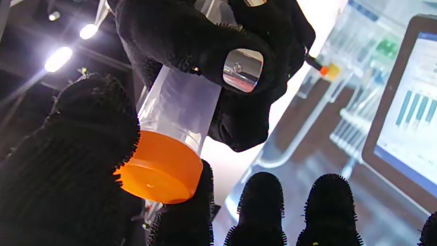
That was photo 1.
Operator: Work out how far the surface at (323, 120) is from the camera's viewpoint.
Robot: 95.9 cm
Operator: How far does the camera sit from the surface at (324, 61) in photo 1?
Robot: 103.0 cm
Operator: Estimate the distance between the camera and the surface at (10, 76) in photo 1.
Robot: 457.5 cm
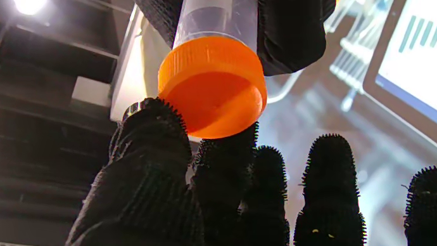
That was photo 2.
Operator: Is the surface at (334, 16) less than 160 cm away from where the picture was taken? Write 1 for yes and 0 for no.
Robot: 1
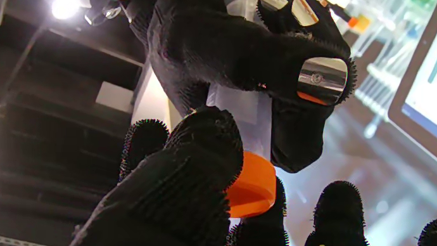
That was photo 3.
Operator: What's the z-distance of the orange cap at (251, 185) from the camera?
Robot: 12.9 cm
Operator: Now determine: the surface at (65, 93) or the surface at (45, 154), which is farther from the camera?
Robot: the surface at (65, 93)
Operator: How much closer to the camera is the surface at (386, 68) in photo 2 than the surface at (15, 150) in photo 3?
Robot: 276.9 cm
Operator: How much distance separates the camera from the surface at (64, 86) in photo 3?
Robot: 458.7 cm
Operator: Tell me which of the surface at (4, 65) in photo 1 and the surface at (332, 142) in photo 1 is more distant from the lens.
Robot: the surface at (4, 65) in photo 1
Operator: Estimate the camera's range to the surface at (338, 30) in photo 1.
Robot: 104.5 cm
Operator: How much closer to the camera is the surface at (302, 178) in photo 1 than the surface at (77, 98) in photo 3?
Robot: 358.8 cm
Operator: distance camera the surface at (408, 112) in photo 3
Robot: 75.8 cm
